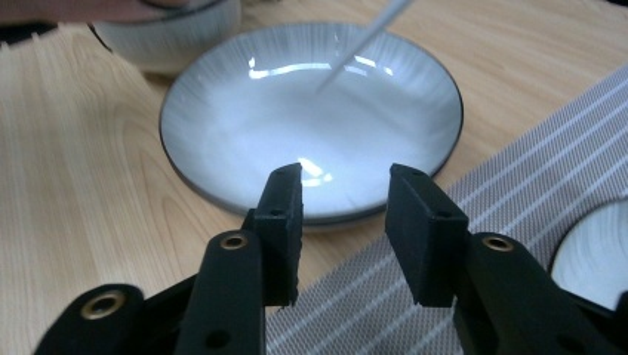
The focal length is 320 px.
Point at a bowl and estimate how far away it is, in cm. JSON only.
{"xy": [160, 45], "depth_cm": 22.6}
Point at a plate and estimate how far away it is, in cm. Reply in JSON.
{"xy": [252, 122], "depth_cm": 22.4}
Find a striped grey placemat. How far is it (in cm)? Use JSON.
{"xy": [557, 173], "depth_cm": 19.9}
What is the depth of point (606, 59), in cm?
27.5
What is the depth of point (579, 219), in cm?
14.2
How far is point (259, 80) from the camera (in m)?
0.25
